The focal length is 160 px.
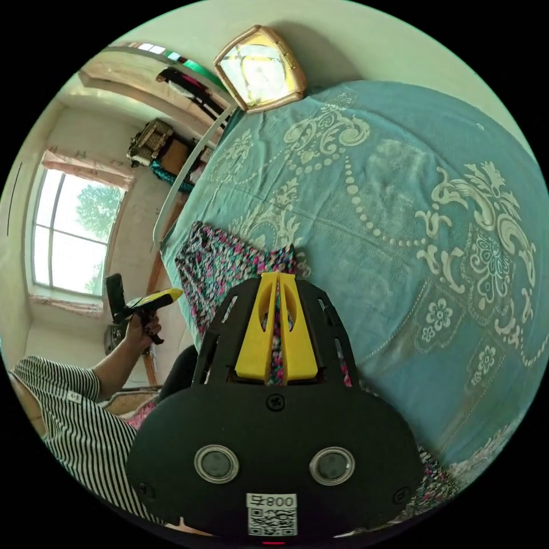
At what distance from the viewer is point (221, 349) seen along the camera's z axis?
2.62 inches

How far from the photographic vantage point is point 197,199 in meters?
0.603

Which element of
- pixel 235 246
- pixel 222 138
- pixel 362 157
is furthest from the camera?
pixel 222 138

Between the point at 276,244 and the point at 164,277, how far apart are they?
2833 millimetres

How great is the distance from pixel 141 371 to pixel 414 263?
13.584 feet

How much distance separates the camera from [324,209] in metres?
0.251

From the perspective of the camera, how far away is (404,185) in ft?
0.564

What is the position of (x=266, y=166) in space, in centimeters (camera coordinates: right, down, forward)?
(-2.1, -29.9, 36.5)

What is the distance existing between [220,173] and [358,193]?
1.740 ft

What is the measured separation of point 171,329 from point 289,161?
2.419 meters

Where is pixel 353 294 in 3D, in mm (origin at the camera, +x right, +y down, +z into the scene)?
(110, 20, 206)

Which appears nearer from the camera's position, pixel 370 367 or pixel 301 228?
pixel 370 367

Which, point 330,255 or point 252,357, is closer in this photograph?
point 252,357

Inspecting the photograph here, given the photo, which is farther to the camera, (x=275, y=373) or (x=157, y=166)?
(x=157, y=166)

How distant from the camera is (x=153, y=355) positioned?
98.53 inches

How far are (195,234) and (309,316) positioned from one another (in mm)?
477

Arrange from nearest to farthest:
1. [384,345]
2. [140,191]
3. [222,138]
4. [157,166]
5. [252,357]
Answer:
[252,357] → [384,345] → [222,138] → [157,166] → [140,191]

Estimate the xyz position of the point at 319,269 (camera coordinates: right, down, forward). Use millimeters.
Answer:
(70, -15, 243)

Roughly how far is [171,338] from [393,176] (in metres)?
2.566

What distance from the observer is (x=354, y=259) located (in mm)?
212

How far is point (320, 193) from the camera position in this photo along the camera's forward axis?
0.854 ft

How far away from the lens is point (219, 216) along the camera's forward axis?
45.2cm

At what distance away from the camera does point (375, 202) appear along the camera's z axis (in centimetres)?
20.0
